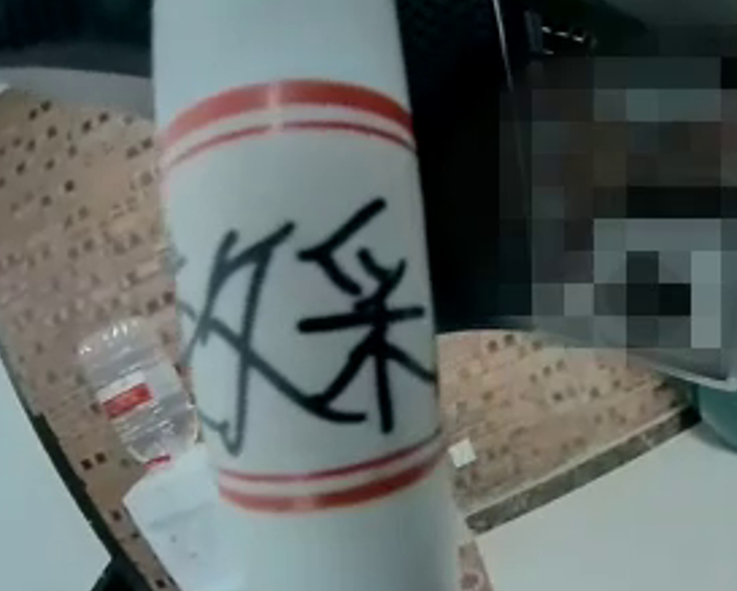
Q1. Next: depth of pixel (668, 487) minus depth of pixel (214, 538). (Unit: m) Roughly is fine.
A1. 0.2

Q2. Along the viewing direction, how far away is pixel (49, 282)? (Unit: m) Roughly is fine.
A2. 1.3

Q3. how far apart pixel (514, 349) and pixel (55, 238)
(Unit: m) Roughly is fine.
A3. 1.7

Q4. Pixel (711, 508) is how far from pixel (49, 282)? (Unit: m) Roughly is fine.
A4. 2.5

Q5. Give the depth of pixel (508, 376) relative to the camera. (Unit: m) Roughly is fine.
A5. 1.5

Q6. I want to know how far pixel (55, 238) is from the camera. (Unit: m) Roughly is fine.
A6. 1.3

